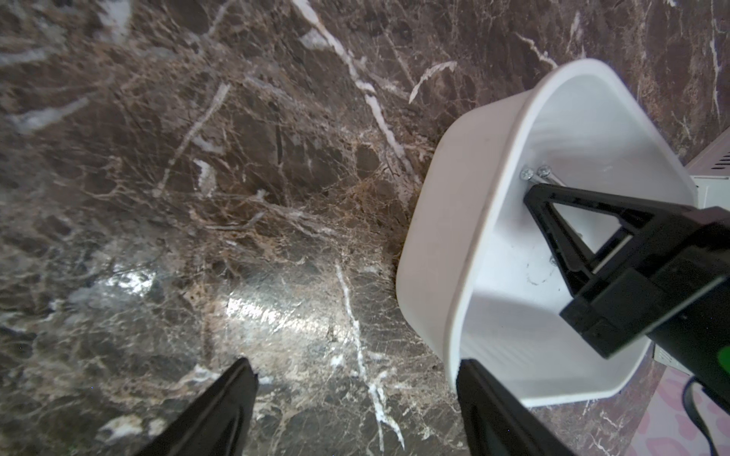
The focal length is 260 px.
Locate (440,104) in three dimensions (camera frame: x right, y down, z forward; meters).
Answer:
(0.051, -0.072, 0.160)

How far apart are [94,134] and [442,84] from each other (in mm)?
171

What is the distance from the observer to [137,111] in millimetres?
101

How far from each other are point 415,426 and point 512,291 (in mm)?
136

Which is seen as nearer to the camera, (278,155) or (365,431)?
(278,155)

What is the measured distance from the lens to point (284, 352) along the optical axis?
14.9cm

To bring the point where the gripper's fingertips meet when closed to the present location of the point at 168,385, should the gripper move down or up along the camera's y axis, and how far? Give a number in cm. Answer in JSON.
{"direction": "down", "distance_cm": 2.3}

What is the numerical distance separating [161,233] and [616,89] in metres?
0.215

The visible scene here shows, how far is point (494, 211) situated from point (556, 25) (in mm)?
185

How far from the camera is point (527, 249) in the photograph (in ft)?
0.729

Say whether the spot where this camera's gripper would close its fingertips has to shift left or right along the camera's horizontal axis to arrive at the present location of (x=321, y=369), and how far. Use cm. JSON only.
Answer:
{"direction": "left", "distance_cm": 2.3}

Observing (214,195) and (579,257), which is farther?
(579,257)

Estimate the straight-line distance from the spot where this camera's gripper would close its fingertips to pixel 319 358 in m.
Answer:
0.074

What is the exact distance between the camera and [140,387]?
4.76 inches

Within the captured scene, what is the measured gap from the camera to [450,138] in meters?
0.145

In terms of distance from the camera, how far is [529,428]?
66 mm

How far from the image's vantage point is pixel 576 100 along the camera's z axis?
12.9 centimetres

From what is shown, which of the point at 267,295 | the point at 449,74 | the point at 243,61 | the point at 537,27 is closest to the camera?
the point at 243,61

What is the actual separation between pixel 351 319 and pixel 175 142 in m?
0.127

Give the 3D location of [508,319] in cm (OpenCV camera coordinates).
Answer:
(13.2, 7.6, 22.5)

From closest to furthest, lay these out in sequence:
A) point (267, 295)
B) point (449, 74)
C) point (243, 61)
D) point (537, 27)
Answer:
point (243, 61) → point (267, 295) → point (449, 74) → point (537, 27)

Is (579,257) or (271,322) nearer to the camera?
(271,322)

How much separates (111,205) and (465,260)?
0.146 m

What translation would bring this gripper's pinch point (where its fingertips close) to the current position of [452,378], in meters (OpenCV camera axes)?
(0.041, 0.012, 0.016)

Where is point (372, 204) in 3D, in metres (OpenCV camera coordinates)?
(0.008, -0.013, 0.153)

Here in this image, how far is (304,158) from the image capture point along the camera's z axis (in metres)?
0.132

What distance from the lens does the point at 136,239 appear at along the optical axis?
109 millimetres
